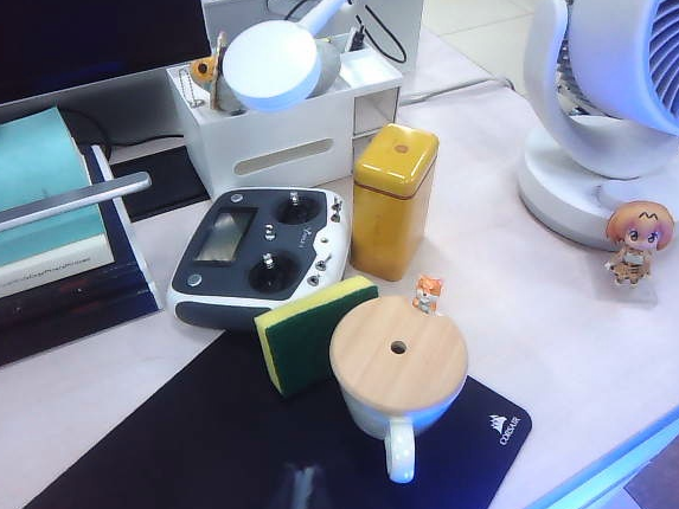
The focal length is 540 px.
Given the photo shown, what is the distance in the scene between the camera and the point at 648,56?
17.21 inches

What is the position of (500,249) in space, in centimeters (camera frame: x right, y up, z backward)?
(18.0, 0.6, -59.6)

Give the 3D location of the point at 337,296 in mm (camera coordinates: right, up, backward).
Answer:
(-2, -35, -447)

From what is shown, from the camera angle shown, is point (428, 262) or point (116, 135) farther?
point (116, 135)

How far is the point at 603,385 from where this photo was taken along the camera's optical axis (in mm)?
480

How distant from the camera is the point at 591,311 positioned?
0.536 meters

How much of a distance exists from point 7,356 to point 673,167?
71.5 centimetres

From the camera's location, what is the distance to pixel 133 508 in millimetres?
402

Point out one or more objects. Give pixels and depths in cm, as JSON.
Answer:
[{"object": "lidded white mug", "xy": [398, 367], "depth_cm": 39.2}, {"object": "yellow tin", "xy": [392, 199], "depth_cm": 48.2}, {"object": "cleaning sponge", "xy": [311, 333], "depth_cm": 44.3}, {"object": "grey remote controller", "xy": [260, 255], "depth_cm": 50.9}]

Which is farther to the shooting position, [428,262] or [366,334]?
[428,262]

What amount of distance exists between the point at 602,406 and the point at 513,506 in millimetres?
127

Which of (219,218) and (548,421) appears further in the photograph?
(219,218)

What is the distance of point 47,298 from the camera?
0.484m

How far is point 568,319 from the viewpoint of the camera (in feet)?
1.738

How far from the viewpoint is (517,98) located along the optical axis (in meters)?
0.811

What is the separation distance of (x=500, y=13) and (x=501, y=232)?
2.862 metres

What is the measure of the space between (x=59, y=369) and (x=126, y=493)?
0.139 meters

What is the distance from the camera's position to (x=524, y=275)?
569mm
